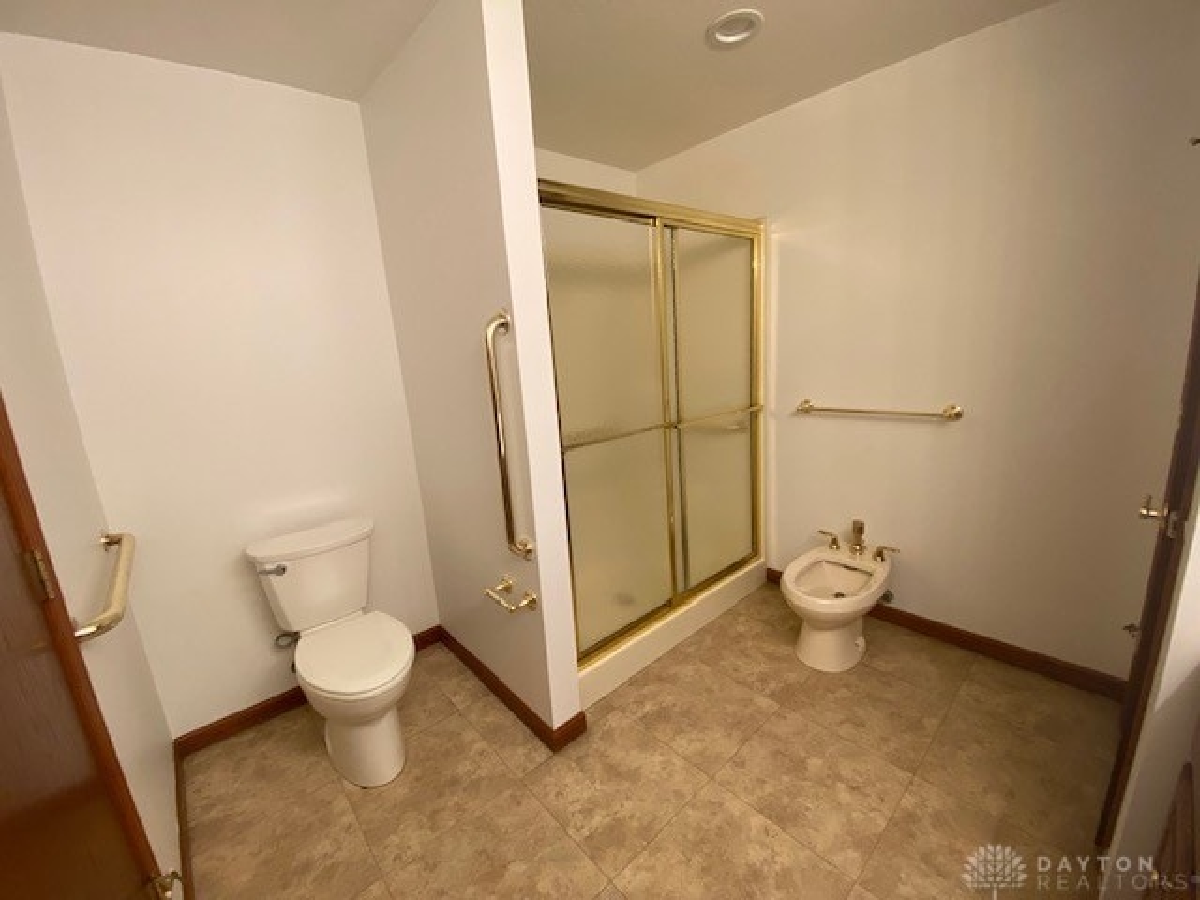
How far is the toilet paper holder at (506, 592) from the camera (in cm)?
161.5
